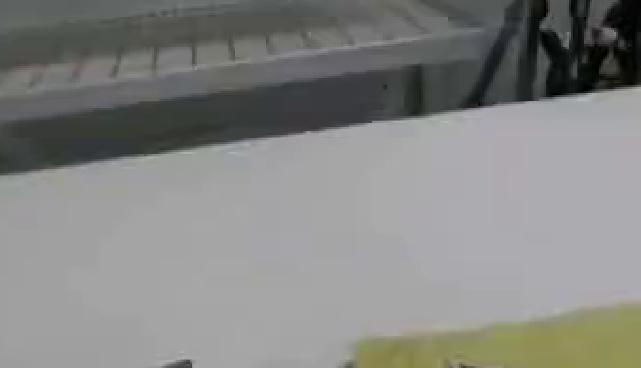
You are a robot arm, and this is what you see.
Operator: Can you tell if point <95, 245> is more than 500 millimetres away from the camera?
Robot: No.
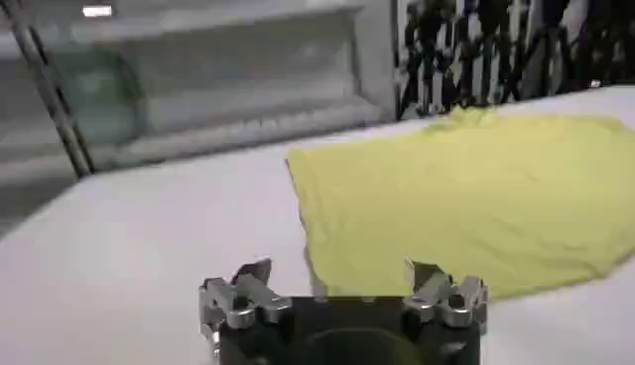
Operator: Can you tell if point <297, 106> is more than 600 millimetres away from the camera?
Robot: Yes.
